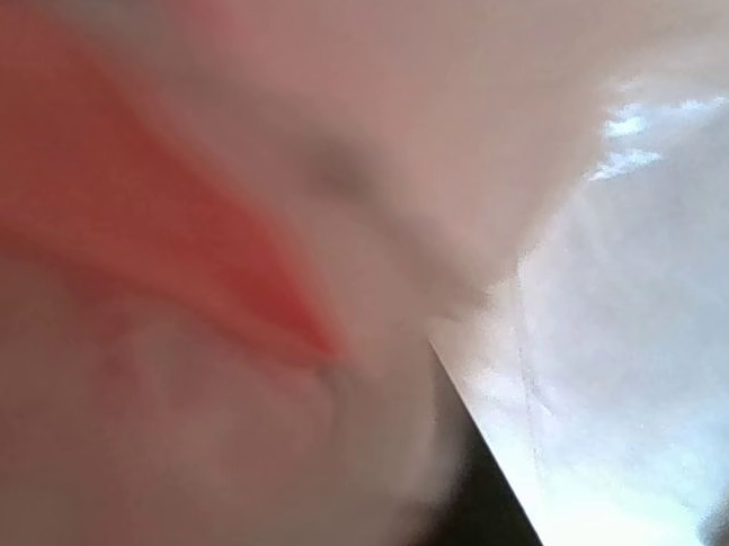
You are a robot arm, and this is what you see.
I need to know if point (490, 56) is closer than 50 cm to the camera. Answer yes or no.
yes
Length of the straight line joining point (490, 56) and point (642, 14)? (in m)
0.090 m
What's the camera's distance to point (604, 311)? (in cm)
59.5 cm
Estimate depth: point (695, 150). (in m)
0.511 m
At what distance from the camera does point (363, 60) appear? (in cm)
35.8 cm
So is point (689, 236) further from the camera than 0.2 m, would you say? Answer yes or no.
yes
